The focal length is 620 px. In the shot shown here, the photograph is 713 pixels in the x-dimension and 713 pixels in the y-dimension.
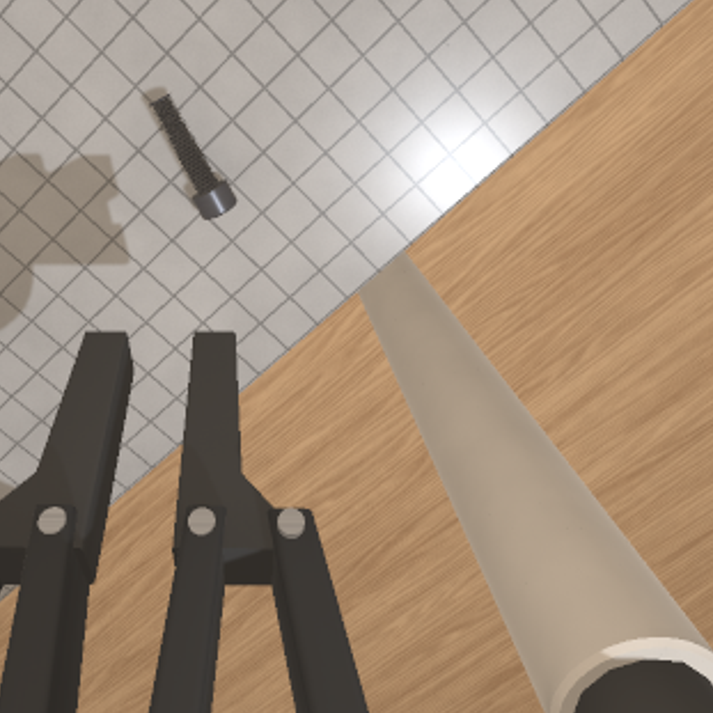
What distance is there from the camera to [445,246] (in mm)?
1056

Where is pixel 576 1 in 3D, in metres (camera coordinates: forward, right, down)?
(0.225, 0.080, -0.130)

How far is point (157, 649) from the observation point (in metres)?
1.37

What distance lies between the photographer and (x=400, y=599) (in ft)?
4.58

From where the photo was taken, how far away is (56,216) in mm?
229

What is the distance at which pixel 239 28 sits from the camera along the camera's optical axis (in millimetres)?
208

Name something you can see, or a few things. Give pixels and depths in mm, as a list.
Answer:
- bolt (196,163): 218 mm

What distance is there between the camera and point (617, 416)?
4.145 ft

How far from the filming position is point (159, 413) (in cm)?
27.7

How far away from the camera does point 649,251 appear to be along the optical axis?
3.668 feet
